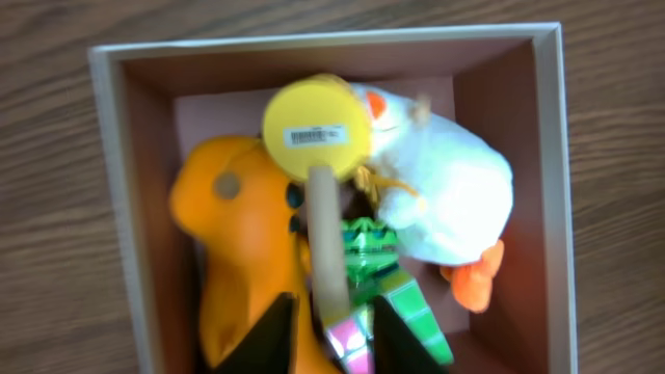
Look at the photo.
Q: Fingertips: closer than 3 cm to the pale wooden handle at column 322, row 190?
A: No.
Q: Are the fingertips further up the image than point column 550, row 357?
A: Yes.
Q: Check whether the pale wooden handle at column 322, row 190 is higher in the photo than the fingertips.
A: Yes.
